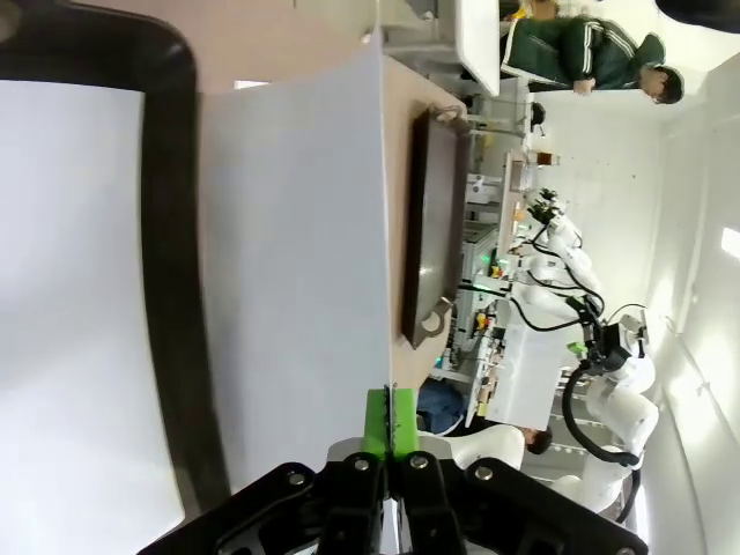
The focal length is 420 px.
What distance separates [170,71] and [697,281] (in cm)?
434.5

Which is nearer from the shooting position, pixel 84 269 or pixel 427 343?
pixel 84 269

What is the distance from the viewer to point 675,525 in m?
2.409

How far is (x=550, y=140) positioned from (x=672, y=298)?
248.8 centimetres

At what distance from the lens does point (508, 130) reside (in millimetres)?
3987

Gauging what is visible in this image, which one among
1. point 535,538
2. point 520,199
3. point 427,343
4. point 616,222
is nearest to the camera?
point 535,538

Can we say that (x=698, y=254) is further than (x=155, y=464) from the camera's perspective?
Yes

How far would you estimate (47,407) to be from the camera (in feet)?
0.533

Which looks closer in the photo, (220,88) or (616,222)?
(220,88)

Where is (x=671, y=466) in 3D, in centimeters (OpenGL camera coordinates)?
(269.4, -155.9, -289.5)

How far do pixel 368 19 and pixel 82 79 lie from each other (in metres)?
2.454

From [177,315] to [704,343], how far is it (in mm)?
3967

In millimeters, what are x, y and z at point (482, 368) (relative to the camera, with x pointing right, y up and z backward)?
(691, -469, -2601)

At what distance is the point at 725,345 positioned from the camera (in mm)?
2434

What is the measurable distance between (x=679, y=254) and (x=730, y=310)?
1427mm

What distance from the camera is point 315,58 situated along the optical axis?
0.334 meters

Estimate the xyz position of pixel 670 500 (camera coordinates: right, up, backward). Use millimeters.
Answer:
(2587, -1797, -2693)

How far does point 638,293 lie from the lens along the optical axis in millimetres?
4706

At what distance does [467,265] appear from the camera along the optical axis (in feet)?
7.546

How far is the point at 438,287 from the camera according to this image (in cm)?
84.8

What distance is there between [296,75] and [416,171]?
0.305 meters

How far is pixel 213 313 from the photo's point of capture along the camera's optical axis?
9.64 inches

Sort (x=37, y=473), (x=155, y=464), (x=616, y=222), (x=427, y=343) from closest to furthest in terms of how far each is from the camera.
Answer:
(x=37, y=473) → (x=155, y=464) → (x=427, y=343) → (x=616, y=222)
